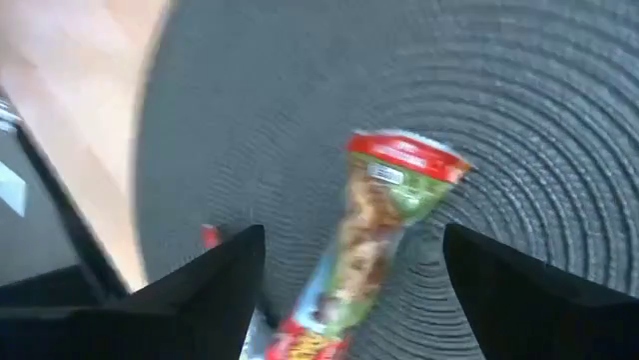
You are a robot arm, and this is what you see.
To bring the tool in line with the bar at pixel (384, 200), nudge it right.
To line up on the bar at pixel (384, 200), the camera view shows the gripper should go up.
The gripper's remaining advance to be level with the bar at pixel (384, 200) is 0.5 cm.
